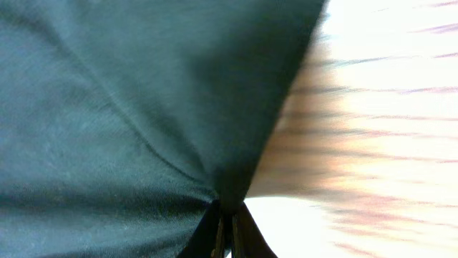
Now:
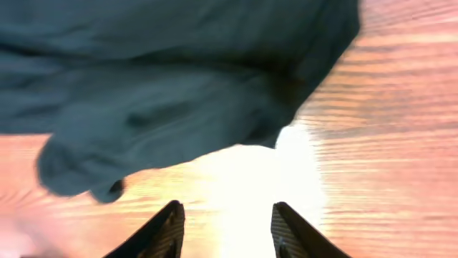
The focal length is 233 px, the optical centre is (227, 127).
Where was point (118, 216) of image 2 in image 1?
out of view
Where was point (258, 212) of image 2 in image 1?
out of view
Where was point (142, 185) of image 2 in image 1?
out of view
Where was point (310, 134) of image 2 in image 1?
out of view
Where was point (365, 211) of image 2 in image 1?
out of view
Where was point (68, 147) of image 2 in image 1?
out of view
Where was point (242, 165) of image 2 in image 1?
out of view
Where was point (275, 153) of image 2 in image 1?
out of view
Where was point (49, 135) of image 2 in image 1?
out of view
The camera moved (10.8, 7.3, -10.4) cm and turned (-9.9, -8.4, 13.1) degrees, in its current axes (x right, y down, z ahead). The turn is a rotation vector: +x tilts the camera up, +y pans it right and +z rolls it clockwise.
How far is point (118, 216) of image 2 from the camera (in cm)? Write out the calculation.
In image 1: out of view, so can't triangulate
Estimated depth ≈ 33.9 cm
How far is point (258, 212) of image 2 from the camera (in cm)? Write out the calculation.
In image 1: out of view, so can't triangulate
Estimated depth ≈ 26.1 cm
